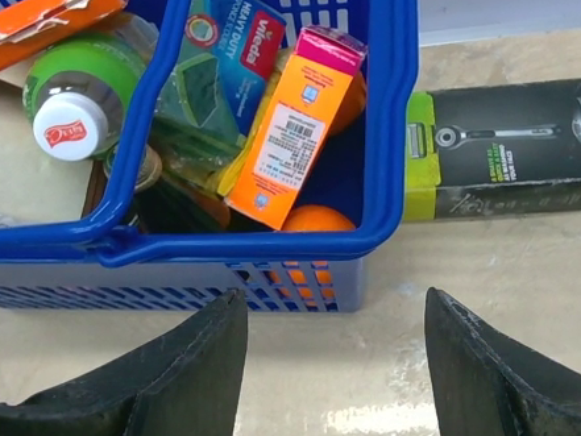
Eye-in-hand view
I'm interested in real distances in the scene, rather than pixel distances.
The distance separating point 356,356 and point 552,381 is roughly 34 cm.
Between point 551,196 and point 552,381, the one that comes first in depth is point 552,381.
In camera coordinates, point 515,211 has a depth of 41 cm.
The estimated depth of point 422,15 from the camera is 53 cm.
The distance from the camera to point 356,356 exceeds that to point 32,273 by 6 cm.
